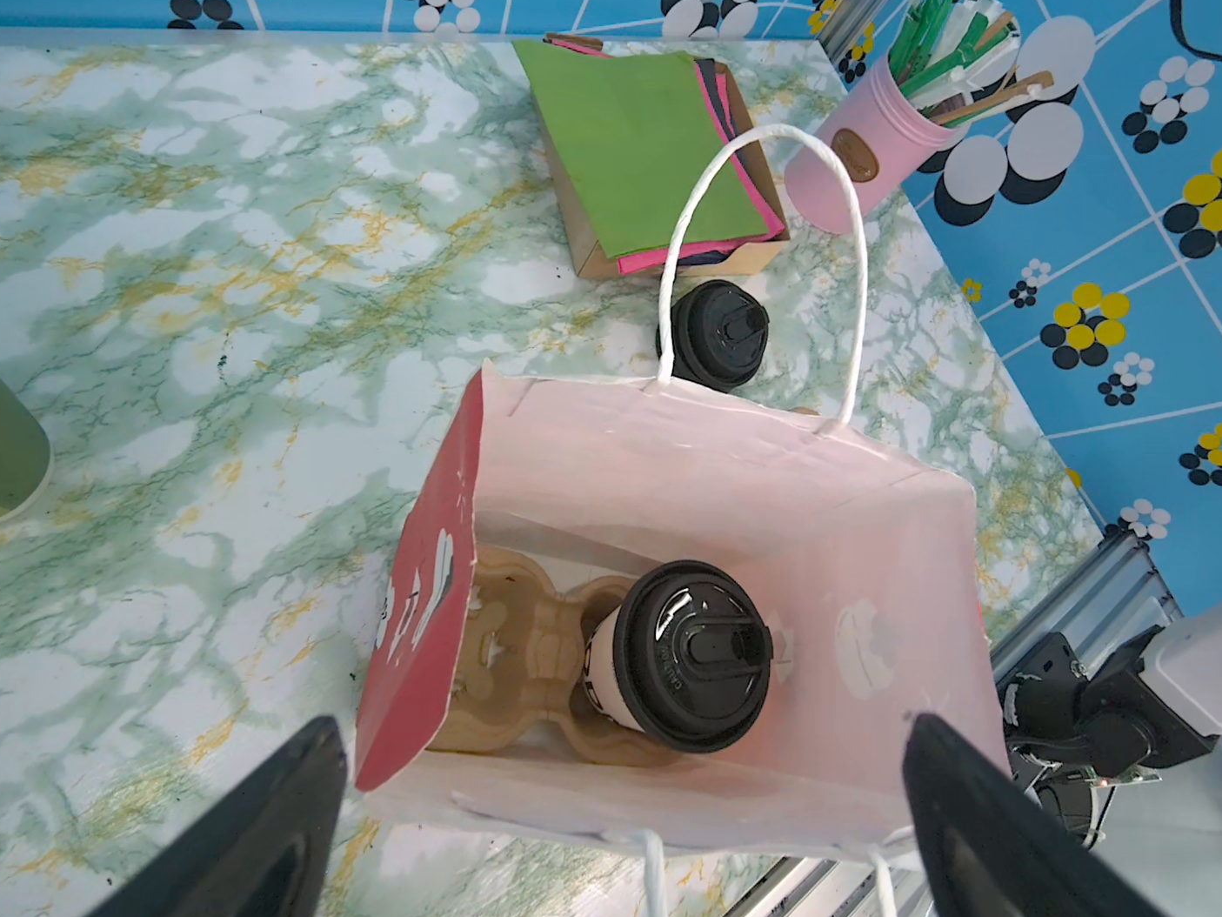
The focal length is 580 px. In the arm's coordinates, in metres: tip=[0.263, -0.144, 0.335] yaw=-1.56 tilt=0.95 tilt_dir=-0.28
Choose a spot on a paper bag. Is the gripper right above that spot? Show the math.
Paper bag: at (890, 630)
Going straight down, the gripper lands at: (418, 710)
Gap right in the picture ≈ 0.175 m
Gap up in the picture ≈ 0.032 m
Picture right, in the arm's axes = (cos(yaw), sin(yaw)) = (cos(-1.56), sin(-1.56)) = (0.011, -1.000)
Picture up, in the arm's axes = (-sin(yaw), cos(yaw)) = (1.000, 0.011)
Move = gap right · picture right + gap up · picture up = 0.175 · (0.011, -1.000) + 0.032 · (1.000, 0.011) = (0.034, -0.175) m
Target = tip + move = (0.263, -0.144) + (0.034, -0.175) = (0.297, -0.319) m
Length of the move = √(0.034² + (-0.175)²) = 0.178 m
Lined up (within 0.02 m)? 0.178 ≥ 0.02, so no
